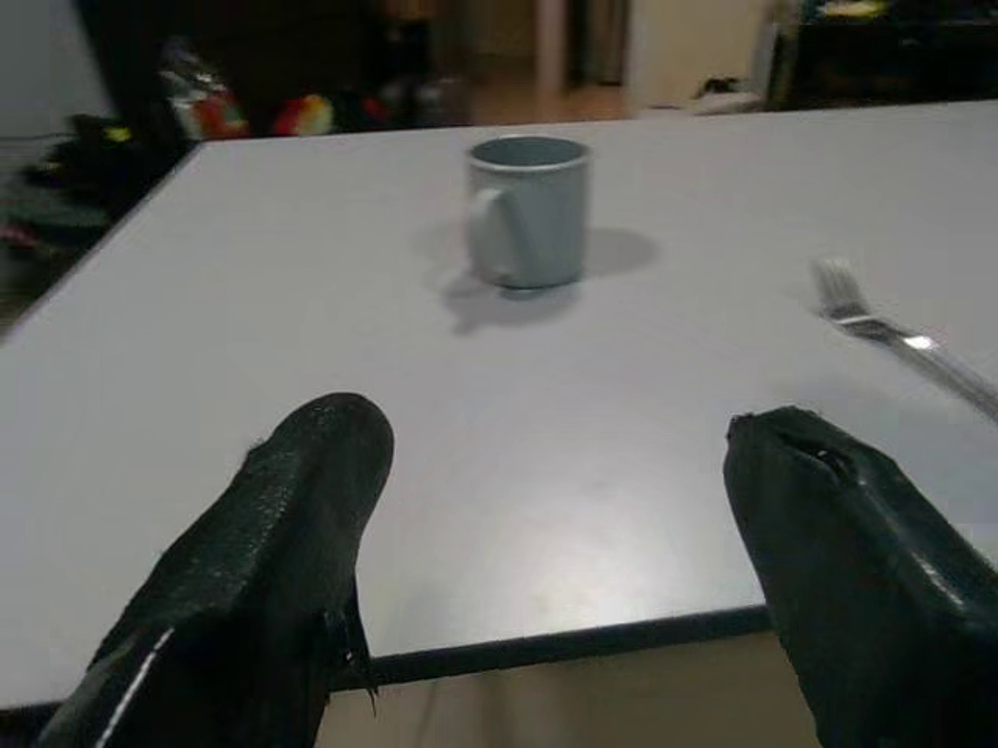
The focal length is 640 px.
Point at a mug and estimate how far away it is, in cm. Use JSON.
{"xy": [530, 211], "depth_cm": 37.0}
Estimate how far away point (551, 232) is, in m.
0.38
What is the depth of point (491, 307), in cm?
38.9
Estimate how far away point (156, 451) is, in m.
0.28
